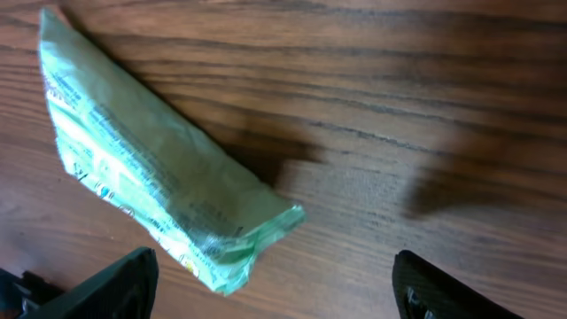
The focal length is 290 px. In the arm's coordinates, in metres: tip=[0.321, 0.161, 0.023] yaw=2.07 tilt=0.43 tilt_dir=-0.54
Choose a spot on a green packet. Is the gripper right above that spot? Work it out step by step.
Green packet: pixel (138, 155)
Where the gripper would land: (308, 201)
Error right in the picture ≈ -0.058 m
Error up in the picture ≈ 0.024 m
Picture right, in the arm's axes = (cos(yaw), sin(yaw)) = (cos(2.07), sin(2.07)) = (-0.479, 0.878)
Picture up, in the arm's axes = (-sin(yaw), cos(yaw)) = (-0.878, -0.479)
Move = error right × picture right + error up × picture up = -0.058 × (-0.479, 0.878) + 0.024 × (-0.878, -0.479) = (0.007, -0.062) m
New position = tip + move = (0.321, 0.161) + (0.007, -0.062) = (0.328, 0.099) m
Distance to move = √(0.007² + (-0.062)²) = 0.062 m
Lined up (within 0.02 m)? 0.062 ≥ 0.02, so no
